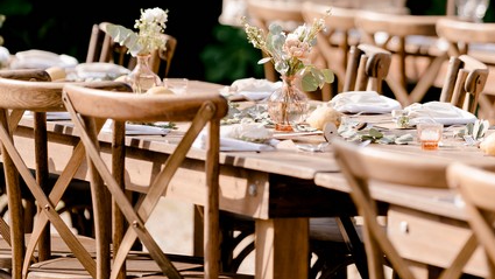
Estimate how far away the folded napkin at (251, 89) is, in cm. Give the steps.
Opposite edges: (223, 88), (275, 89)
Physical span ≈ 17.3 cm
Span in pixels = √((275 - 223)² + (89 - 88)²) = 52 px
Focal length ≈ 2680 px
Depth = focal length × physical span / span in pixels = 2680 × 17.3 / 52 = 891.6 cm
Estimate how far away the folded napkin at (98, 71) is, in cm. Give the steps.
Opposite edges: (71, 72), (128, 72)
Physical span ≈ 19.5 cm
Span in pixels = 128 - 71 = 57 px
Depth = focal length × physical span / span in pixels = 2680 × 19.5 / 57 = 916.8 cm
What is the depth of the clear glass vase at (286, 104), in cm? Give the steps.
Opposite edges: (302, 91), (275, 130)
Physical span ≈ 13.6 cm
Span in pixels = √((302 - 275)² + (130 - 91)²) = 47 px
Depth = focal length × physical span / span in pixels = 2680 × 13.6 / 47 = 775.5 cm
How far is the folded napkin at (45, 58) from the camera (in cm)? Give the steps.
Opposite edges: (12, 59), (77, 60)
Physical span ≈ 24.0 cm
Span in pixels = √((77 - 12)² + (60 - 59)²) = 65 px
Depth = focal length × physical span / span in pixels = 2680 × 24.0 / 65 = 989.5 cm
